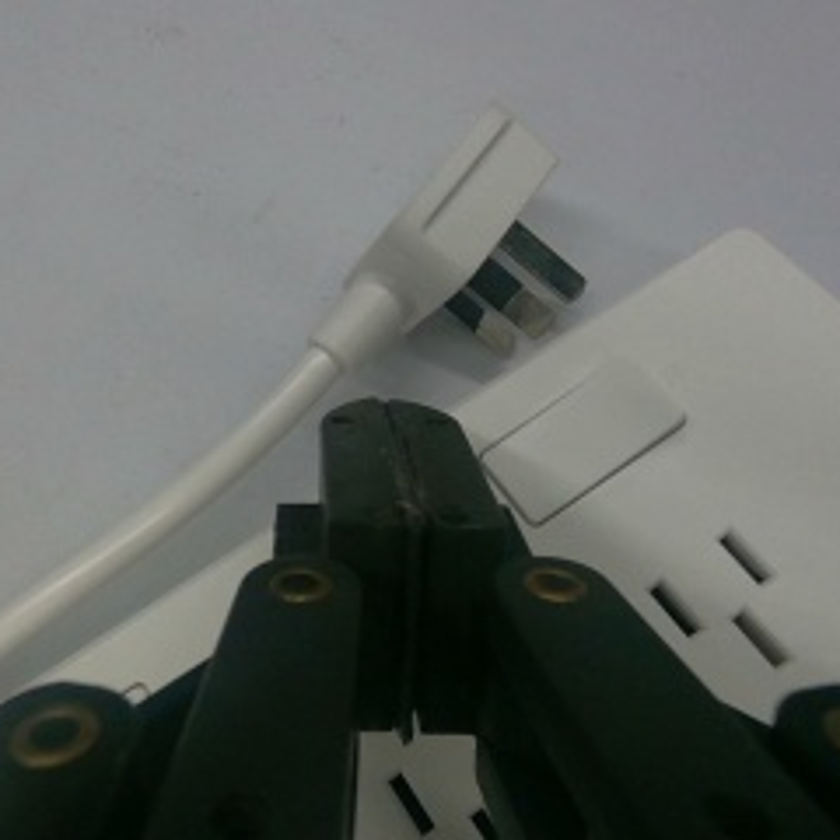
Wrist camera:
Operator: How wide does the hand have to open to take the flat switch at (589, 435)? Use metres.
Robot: About 0.013 metres
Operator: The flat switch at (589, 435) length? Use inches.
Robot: About 1.1 inches
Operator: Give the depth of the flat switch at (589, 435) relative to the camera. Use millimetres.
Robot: About 114 millimetres
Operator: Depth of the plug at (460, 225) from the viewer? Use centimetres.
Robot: About 12.4 centimetres
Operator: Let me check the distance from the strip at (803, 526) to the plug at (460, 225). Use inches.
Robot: About 2.6 inches
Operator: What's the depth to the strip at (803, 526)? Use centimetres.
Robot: About 10.6 centimetres
